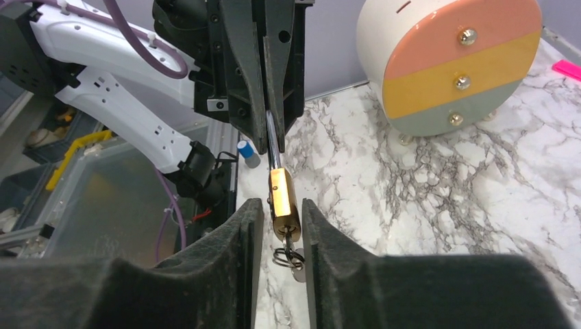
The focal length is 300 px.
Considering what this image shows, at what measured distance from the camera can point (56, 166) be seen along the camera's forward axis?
2.090 meters

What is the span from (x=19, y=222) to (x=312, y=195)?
215.8cm

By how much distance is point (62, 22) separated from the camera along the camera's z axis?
317 mm

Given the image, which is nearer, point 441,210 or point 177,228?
point 441,210

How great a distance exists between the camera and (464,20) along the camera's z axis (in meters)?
0.384

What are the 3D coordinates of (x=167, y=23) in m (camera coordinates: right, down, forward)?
(-0.115, -0.132, 0.273)

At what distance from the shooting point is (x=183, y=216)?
634mm

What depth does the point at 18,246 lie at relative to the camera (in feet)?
2.422

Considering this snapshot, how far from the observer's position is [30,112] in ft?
7.868

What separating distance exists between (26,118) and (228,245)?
311.9cm

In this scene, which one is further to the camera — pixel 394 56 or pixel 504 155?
pixel 504 155

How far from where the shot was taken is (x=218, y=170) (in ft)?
2.241

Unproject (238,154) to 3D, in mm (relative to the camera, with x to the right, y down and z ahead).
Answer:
(-128, -28, 708)

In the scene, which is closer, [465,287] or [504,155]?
[465,287]

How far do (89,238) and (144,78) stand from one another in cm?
53.0

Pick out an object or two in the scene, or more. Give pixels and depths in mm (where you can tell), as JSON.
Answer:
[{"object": "brass padlock", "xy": [283, 205], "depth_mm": 130}, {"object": "small ring", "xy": [289, 258]}]

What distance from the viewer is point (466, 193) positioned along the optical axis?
0.480 metres

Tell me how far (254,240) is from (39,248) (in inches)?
34.59
